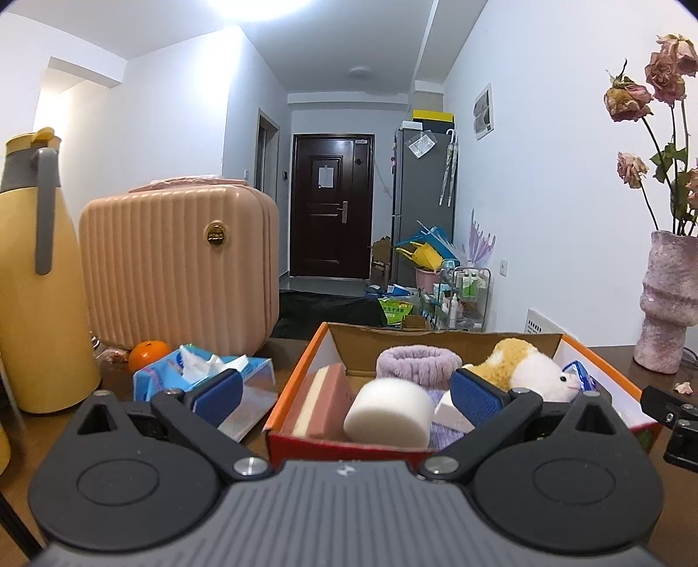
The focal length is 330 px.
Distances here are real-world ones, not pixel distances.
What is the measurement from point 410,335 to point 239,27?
3.238 metres

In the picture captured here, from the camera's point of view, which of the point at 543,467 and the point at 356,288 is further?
the point at 356,288

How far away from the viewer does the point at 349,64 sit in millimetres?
3129

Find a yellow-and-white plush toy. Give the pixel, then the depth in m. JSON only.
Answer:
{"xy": [530, 371], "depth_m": 0.267}

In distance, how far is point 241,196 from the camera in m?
0.361

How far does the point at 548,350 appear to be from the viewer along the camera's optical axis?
38.3 cm

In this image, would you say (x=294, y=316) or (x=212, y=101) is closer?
(x=294, y=316)

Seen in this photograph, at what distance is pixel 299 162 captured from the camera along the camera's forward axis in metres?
4.576

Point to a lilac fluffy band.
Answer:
[419, 360]

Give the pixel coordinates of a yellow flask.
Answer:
(37, 279)

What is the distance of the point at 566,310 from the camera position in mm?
1062

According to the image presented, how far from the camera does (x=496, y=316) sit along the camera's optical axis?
179.6 centimetres

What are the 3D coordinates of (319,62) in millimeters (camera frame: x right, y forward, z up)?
(-328, 3074, 2637)

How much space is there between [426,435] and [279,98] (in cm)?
448.3

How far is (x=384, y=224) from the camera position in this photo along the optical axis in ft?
15.374

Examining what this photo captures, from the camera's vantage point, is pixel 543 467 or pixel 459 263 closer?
pixel 543 467

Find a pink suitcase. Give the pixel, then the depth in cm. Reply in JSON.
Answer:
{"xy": [179, 266], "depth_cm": 37.2}

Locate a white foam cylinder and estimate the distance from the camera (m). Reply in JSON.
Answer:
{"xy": [388, 412], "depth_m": 0.194}

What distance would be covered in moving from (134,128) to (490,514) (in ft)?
11.496

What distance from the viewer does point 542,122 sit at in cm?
116.2

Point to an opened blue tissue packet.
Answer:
(201, 371)

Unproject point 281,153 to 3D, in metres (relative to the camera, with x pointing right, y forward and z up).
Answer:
(-0.890, 4.071, 1.863)

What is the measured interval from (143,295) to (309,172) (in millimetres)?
4590
